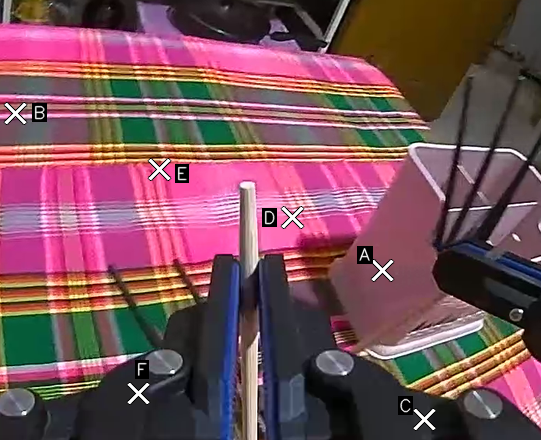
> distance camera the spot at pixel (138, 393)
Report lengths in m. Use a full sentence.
Relative to the camera, the spot at pixel (138, 393) sits at a depth of 0.075 metres.
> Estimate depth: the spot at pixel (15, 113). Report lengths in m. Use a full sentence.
Seen from the camera, the spot at pixel (15, 113) lies at a depth of 0.386 metres.
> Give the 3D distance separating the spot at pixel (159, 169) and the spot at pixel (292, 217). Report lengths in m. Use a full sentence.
The actual distance between the spot at pixel (159, 169) and the spot at pixel (292, 217) is close to 0.127 metres.
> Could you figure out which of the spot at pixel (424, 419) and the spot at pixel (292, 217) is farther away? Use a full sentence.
Of the spot at pixel (424, 419) and the spot at pixel (292, 217), the more remote from the camera is the spot at pixel (292, 217).
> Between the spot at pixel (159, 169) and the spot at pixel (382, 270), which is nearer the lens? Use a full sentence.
Of the spot at pixel (382, 270) and the spot at pixel (159, 169), the one in front from the camera's view is the spot at pixel (382, 270).
